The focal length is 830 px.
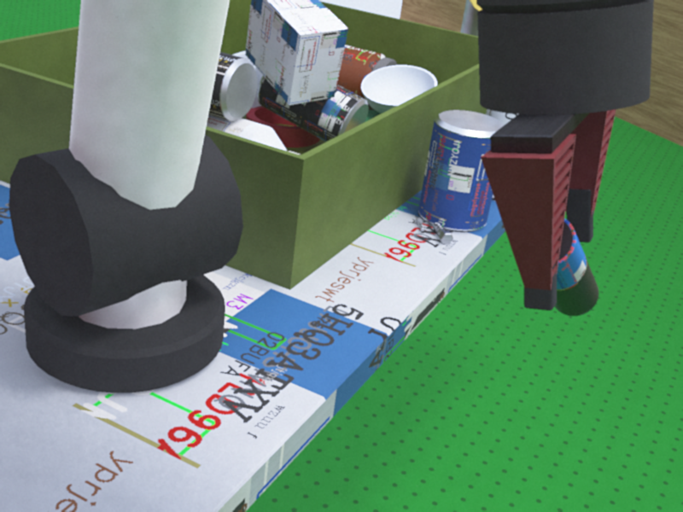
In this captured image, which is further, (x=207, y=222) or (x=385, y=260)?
(x=385, y=260)

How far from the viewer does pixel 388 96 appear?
3.638 ft

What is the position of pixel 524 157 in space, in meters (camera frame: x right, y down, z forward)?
(0.057, -0.031, 0.258)

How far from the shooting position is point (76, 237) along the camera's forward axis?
0.505 m

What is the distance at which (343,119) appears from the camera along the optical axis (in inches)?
37.33

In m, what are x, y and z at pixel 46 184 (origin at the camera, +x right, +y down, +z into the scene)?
(-0.184, -0.044, 0.515)

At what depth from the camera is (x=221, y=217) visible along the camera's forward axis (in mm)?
563

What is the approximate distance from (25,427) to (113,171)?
17.1 centimetres

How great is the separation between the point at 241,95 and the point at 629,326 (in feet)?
6.442

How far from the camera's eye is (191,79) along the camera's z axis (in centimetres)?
48.2

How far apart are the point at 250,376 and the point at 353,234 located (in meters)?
0.248

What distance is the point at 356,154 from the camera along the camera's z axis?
0.745 m

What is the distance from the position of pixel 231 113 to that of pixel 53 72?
22.8cm

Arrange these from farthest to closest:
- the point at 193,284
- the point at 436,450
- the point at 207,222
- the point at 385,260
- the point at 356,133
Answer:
1. the point at 436,450
2. the point at 385,260
3. the point at 356,133
4. the point at 193,284
5. the point at 207,222

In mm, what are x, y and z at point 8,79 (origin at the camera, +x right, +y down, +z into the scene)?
(-314, -166, 777)

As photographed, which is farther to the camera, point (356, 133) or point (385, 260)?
point (385, 260)

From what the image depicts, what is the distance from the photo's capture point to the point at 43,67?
906 mm

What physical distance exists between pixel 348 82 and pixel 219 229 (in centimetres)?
61.3

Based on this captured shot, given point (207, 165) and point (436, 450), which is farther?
point (436, 450)

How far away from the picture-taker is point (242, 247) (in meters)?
0.717

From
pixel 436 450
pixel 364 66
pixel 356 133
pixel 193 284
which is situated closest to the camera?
pixel 193 284

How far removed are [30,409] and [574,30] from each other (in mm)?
418

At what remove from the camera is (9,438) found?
1.665 ft
